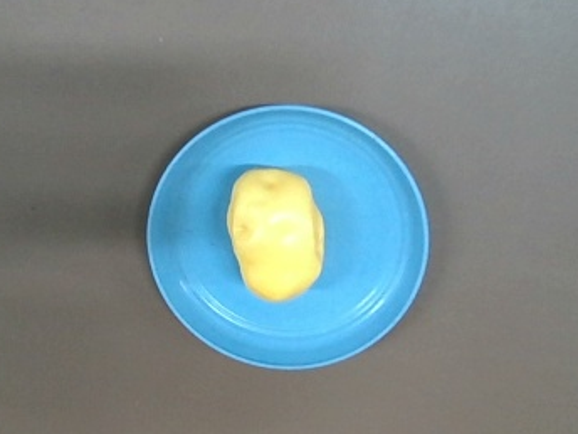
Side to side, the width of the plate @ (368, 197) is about 20 cm.
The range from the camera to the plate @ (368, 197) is 45 cm.
